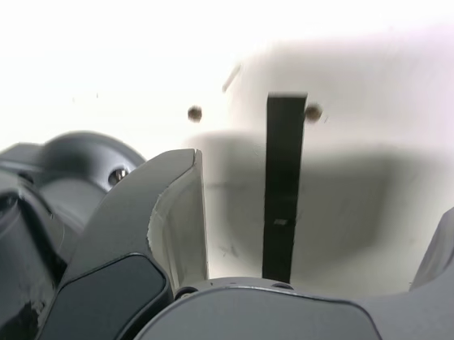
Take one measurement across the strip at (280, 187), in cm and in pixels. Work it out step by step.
Real size: about 2.0 cm
Opposite edges: (264, 186), (298, 189)
Size in the image = sqrt((298 - 264)^2 + (189 - 186)^2) = 34 px
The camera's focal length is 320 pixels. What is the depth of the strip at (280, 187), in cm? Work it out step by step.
Depth = focal length * real size / size in the image = 320 * 2.0 / 34 = 18.8 cm
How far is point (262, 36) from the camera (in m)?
0.156
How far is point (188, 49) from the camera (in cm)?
16.6
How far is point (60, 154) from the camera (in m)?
0.197
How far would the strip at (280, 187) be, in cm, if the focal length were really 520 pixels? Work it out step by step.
Depth = focal length * real size / size in the image = 520 * 2.0 / 34 = 30.6 cm
